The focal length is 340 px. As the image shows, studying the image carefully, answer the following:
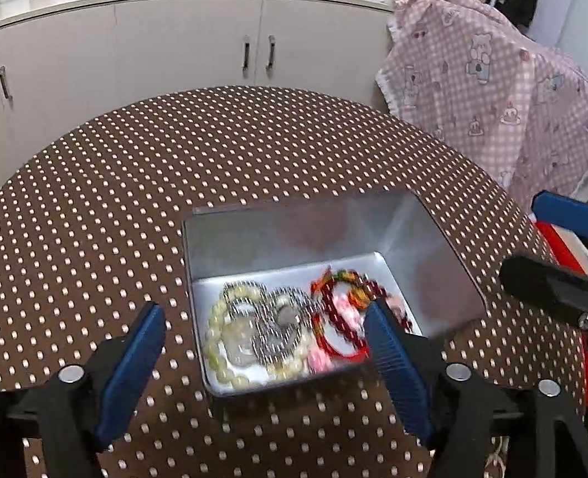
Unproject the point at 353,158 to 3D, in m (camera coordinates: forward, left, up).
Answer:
(0.336, -0.061, 0.081)

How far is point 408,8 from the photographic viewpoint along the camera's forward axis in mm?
807

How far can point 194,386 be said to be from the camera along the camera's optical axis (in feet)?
0.56

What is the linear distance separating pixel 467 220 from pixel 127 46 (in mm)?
832

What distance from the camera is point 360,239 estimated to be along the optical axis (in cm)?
22.8

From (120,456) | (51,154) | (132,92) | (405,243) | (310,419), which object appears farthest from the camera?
(132,92)

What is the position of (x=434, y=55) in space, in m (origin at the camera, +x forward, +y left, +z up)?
(0.822, -0.414, 0.513)

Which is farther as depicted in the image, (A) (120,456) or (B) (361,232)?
(B) (361,232)

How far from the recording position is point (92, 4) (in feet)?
1.87

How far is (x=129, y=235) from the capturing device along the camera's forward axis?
22.9cm

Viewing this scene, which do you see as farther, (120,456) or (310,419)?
(310,419)

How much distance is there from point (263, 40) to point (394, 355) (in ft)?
2.97

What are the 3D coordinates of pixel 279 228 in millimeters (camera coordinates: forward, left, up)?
(195, 8, 6)

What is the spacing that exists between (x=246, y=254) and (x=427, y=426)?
6.08 inches

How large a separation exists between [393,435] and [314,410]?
50 mm

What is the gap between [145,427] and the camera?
15.0 cm

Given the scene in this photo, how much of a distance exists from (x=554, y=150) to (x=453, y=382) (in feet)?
3.46

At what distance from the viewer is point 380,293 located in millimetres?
225

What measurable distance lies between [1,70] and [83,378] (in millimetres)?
983

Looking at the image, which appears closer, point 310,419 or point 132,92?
point 310,419

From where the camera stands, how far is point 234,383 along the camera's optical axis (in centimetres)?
17.4

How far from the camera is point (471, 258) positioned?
269 mm

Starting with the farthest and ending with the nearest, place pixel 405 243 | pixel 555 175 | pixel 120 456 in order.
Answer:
pixel 555 175 > pixel 405 243 > pixel 120 456
